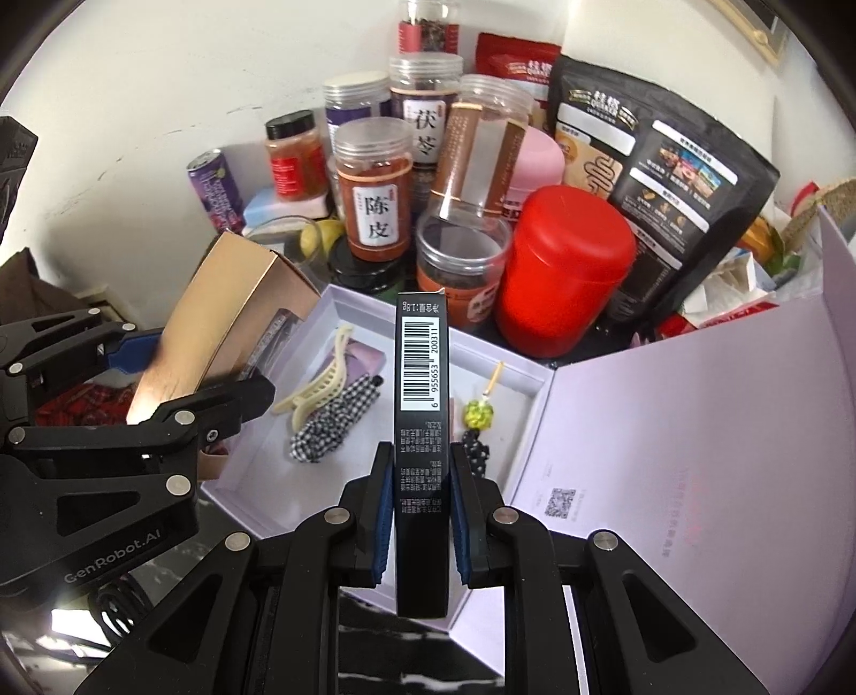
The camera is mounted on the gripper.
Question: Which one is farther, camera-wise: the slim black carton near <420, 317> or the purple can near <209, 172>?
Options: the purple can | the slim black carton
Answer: the purple can

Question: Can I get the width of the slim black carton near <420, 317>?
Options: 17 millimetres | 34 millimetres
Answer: 17 millimetres

